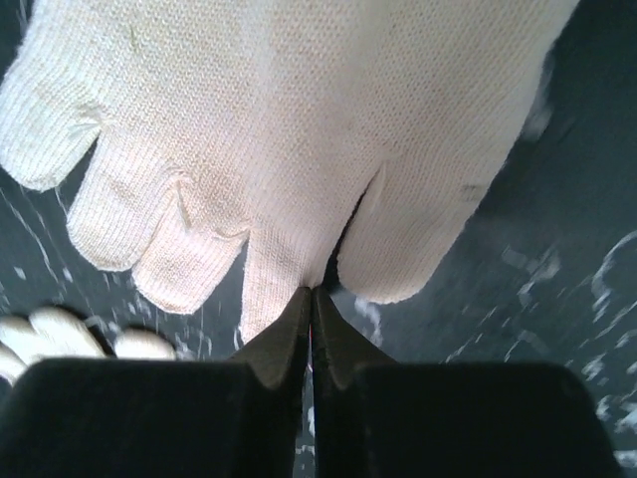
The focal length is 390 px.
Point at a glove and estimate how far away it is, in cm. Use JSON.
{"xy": [246, 121], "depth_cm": 10.7}
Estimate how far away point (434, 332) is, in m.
0.154
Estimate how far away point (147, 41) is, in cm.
10.0
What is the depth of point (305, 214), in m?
0.121
